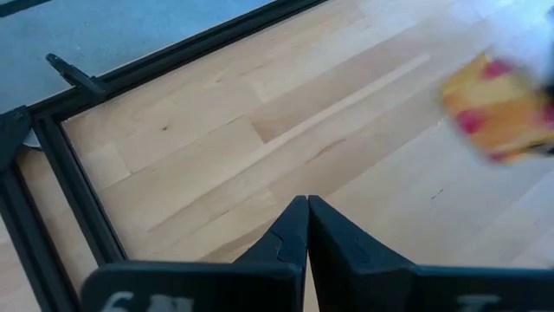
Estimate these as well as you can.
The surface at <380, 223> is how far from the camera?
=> 33.3 centimetres.
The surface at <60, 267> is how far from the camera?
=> 27.3 centimetres.
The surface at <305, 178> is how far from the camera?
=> 33.8 centimetres.
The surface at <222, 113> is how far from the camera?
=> 34.9 centimetres.
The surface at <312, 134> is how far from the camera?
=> 35.5 centimetres.
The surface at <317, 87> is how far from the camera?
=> 37.5 centimetres.
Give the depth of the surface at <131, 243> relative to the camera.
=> 29.5 centimetres.
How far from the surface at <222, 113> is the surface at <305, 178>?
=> 13.0 centimetres.
